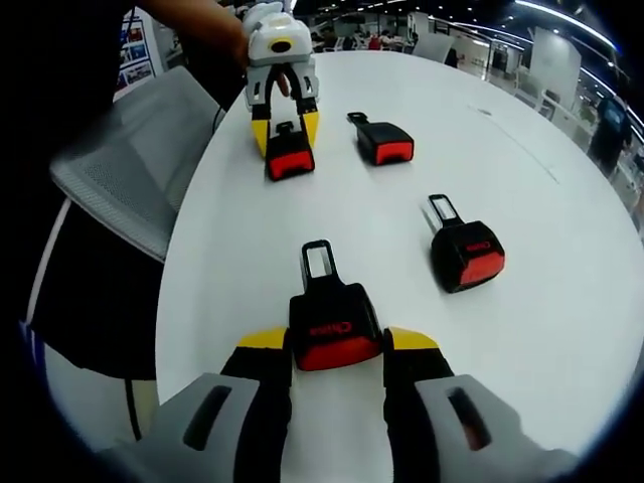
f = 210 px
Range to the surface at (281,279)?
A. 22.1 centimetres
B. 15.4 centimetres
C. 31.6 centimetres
B.
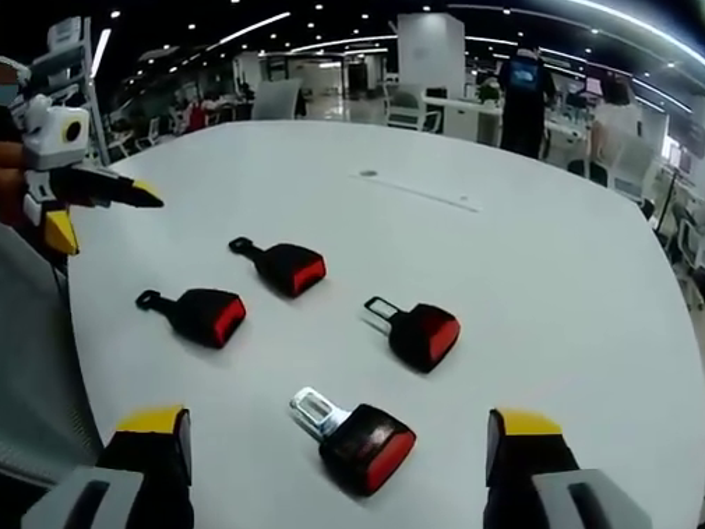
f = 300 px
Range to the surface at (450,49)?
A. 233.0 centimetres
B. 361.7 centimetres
B.
